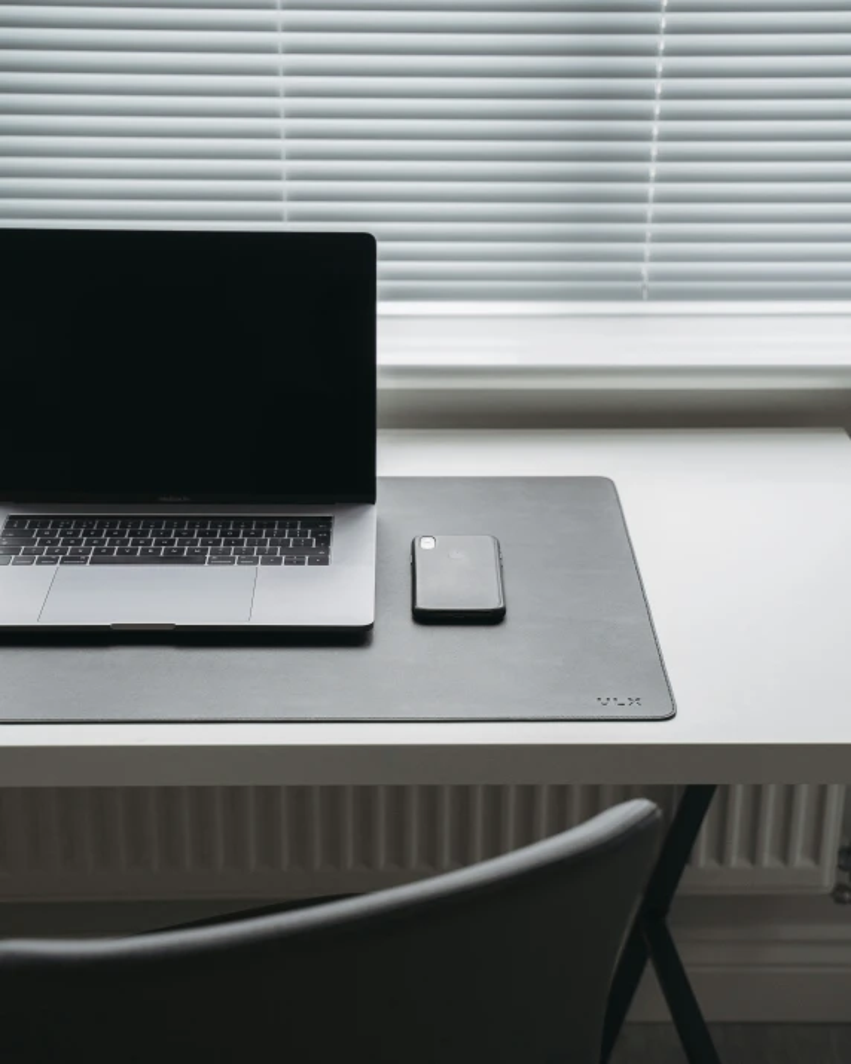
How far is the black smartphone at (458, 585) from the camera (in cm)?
114.8
